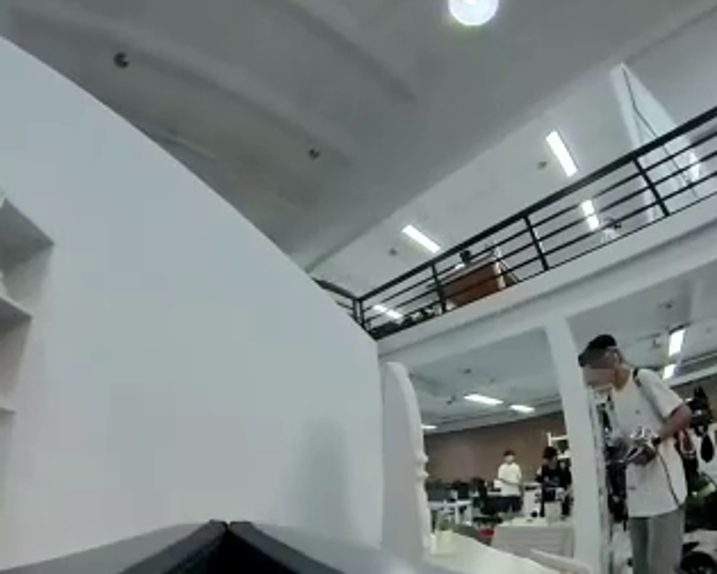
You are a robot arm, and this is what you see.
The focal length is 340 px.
Input: Determine whether the spot at pixel (149,281) is positioned at a distance of less than 2.8 ft from the camera. (yes/no)
Output: no
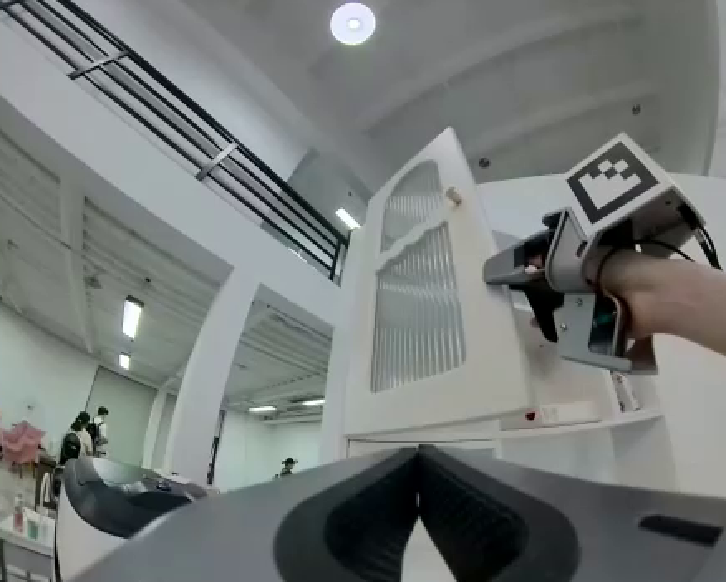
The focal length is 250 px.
Input: Determine whether the spot at pixel (496,160) is positioned at a distance of less than 20 ft from the camera. (yes/no)
Output: yes
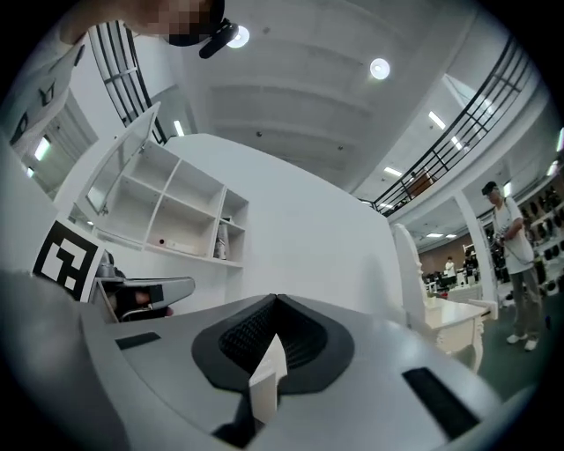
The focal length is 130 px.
Input: Determine whether the spot at pixel (235,271) is positioned at a distance of less than 1.5 ft from the camera. (yes/no)
Output: no
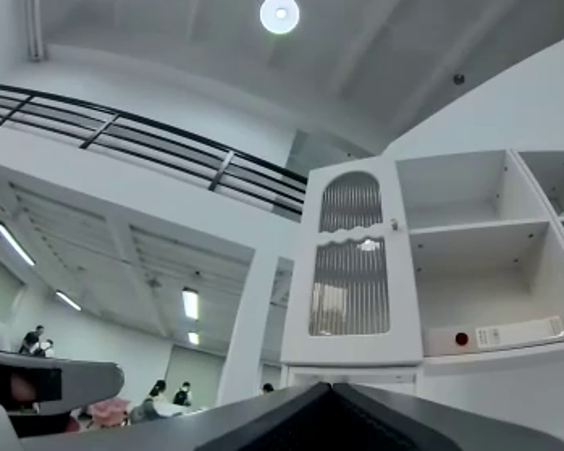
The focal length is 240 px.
Input: Determine whether the spot at pixel (275,249) is positioned at a distance of less than 10 ft from the camera. (yes/no)
Output: yes
